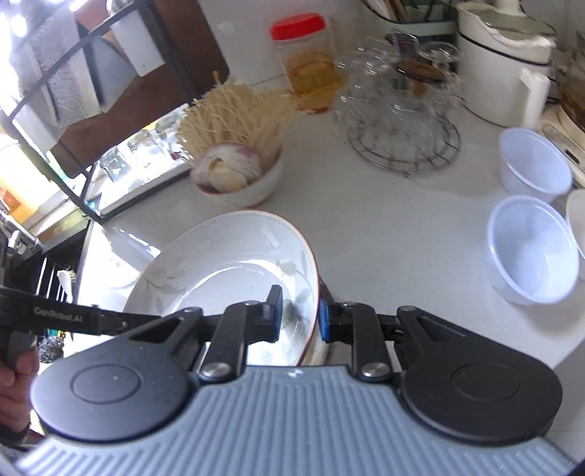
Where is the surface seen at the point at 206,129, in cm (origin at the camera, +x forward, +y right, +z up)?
(30.7, -11.1, 11.7)

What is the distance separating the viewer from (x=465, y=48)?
0.946 ft

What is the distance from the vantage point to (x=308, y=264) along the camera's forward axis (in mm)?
145

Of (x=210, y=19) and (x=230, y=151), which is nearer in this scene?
(x=230, y=151)

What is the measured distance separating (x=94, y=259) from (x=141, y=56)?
34.9cm

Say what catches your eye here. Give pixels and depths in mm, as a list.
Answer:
- red lid (298, 27): 336 mm

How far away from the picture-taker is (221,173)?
27.6 centimetres

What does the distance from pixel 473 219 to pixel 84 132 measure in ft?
2.03

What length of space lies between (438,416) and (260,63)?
1.773 ft

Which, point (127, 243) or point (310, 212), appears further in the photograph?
point (127, 243)

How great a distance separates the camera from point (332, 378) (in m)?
0.05

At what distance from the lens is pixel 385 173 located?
0.34m

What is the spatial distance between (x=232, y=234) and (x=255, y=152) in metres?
0.12

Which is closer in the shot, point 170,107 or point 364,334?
point 364,334

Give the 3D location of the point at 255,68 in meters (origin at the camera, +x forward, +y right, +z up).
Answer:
(0.451, -0.079, 0.297)

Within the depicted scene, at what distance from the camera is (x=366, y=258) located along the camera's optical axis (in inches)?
10.84

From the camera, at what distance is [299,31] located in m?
0.34

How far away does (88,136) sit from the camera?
1.211 feet
